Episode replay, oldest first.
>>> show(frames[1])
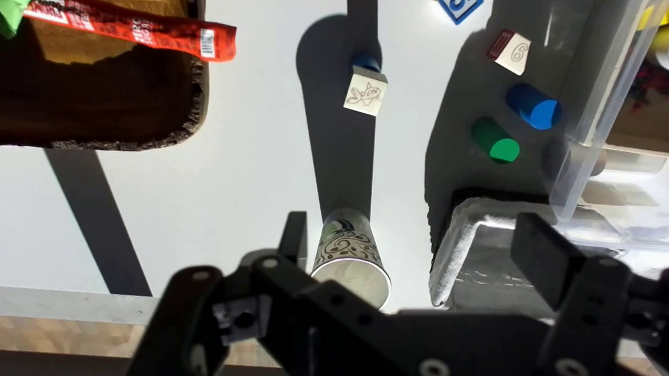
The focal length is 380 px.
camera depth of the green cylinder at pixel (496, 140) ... 38 centimeters.
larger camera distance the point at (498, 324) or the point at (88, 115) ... The point at (88, 115).
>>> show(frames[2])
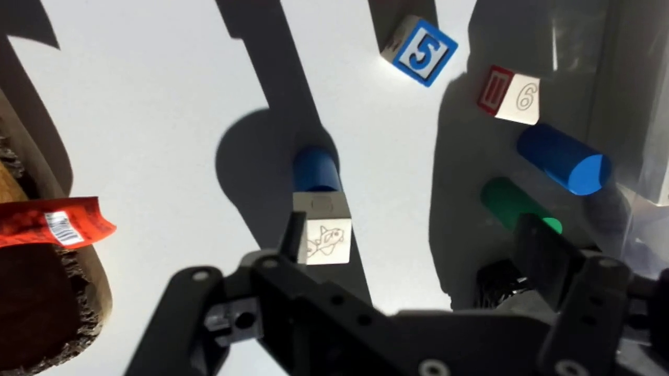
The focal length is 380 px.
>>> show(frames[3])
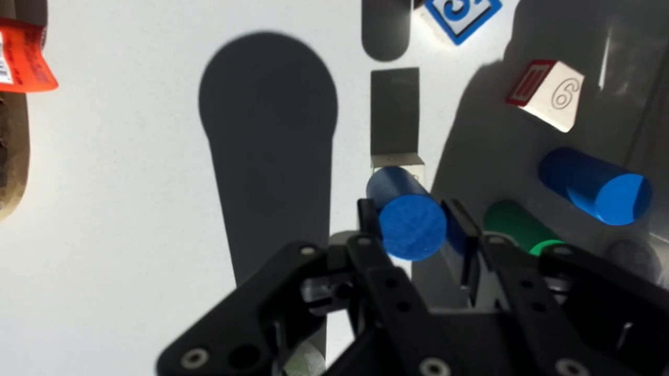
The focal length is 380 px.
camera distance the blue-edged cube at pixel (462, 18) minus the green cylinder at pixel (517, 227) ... -3 centimeters.
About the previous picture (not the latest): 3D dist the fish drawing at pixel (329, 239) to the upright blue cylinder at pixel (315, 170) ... 5 centimeters.
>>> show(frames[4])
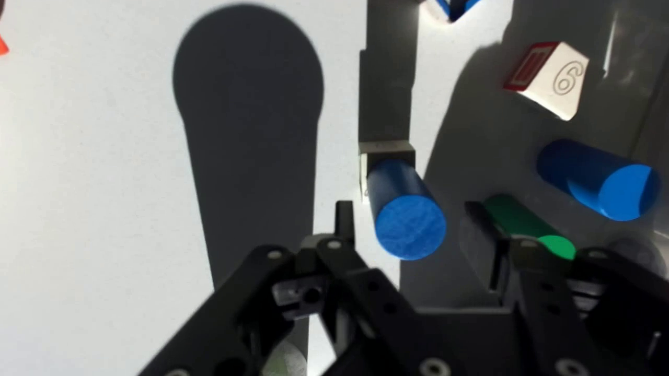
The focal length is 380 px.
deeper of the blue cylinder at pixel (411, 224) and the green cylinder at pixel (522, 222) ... The green cylinder.
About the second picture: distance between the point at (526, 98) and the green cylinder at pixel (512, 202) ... 8 centimeters.
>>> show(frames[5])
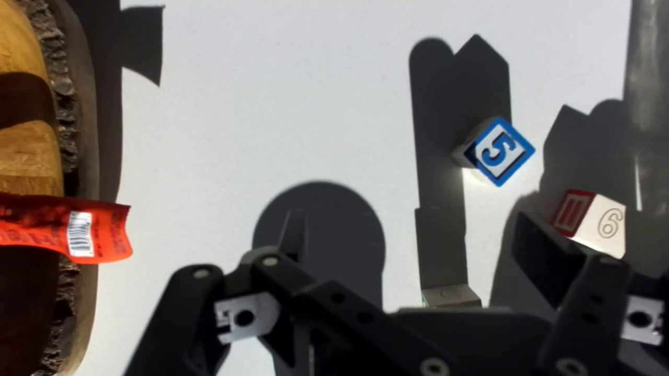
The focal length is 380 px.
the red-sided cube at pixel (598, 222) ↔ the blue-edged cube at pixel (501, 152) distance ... 7 centimeters.
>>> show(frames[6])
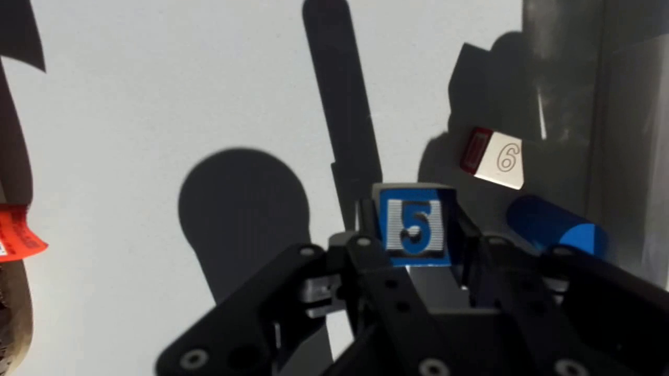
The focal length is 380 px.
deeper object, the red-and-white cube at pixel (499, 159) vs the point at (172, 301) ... The point at (172, 301).
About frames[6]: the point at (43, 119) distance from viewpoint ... 24 centimeters.
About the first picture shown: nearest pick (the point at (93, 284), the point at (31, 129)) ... The point at (31, 129).
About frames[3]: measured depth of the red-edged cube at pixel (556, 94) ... 21 centimeters.
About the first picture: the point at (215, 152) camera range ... 44 centimeters.
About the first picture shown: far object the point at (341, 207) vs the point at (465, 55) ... The point at (341, 207).
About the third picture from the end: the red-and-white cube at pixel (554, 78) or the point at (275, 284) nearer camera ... The point at (275, 284).
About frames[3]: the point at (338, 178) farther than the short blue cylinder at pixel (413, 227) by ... 10 centimeters.
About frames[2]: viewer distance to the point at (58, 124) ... 24 centimeters.
